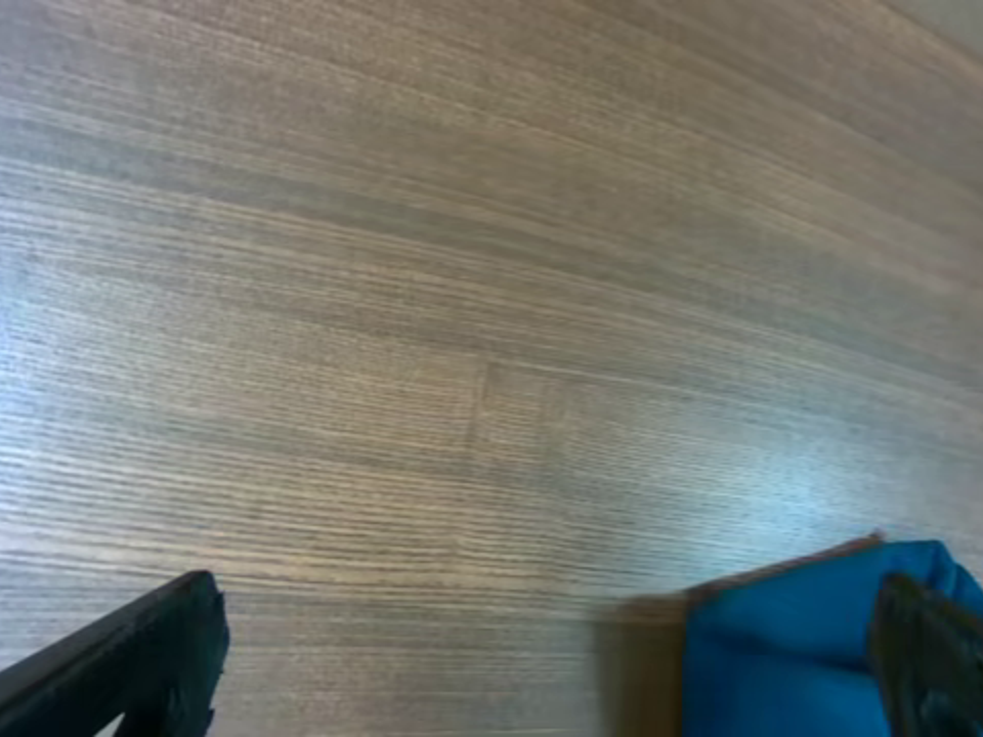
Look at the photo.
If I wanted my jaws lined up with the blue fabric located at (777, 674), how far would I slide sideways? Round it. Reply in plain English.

The left/right displacement of the blue fabric located at (777, 674) relative to the tool tip is 10 centimeters to the right.

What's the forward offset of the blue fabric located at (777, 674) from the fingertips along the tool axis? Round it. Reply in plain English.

Along the gripper's pointing direction, the blue fabric located at (777, 674) lies ahead of the fingertips by 13 centimeters.

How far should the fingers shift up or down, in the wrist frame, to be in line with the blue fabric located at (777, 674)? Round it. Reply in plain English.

To line the gripper up with the blue fabric located at (777, 674) in its own frame, it must move 18 centimeters down.

